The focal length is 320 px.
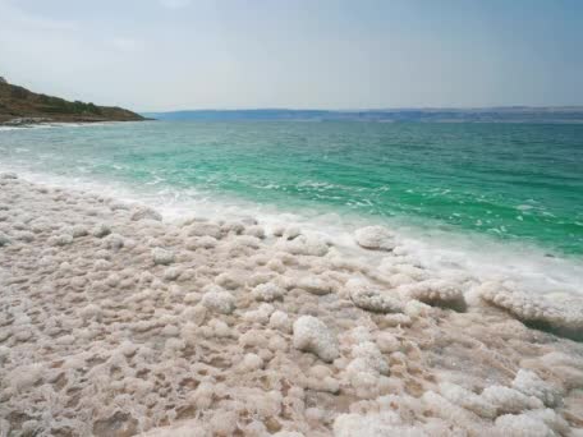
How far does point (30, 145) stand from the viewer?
22809 mm

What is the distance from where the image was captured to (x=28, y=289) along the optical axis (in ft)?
12.3

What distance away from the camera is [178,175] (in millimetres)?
14301

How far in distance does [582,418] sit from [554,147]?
4274 cm

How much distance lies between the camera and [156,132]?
51309 mm

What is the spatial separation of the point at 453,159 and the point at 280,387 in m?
25.5

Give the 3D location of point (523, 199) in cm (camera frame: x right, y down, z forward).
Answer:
(785, -64, 1204)

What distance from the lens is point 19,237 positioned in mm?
5171

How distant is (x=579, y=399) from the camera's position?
298cm

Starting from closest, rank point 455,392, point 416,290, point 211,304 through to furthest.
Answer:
point 455,392, point 211,304, point 416,290

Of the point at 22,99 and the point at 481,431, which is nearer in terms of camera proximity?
the point at 481,431

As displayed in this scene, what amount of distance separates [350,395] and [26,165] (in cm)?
1804

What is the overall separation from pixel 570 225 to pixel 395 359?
852 centimetres

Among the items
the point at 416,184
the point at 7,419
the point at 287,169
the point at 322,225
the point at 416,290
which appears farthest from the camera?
the point at 287,169

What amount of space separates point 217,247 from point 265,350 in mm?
2871

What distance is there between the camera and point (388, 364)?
123 inches

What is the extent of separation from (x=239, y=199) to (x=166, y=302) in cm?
680

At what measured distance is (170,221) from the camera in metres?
7.19

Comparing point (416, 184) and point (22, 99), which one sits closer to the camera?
point (416, 184)

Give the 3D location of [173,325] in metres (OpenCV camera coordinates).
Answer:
(-1.28, 1.15, 3.35)

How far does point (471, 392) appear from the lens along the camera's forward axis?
2.79 metres

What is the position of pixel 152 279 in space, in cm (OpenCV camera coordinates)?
(-192, 84, 428)

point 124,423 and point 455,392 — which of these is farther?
point 455,392
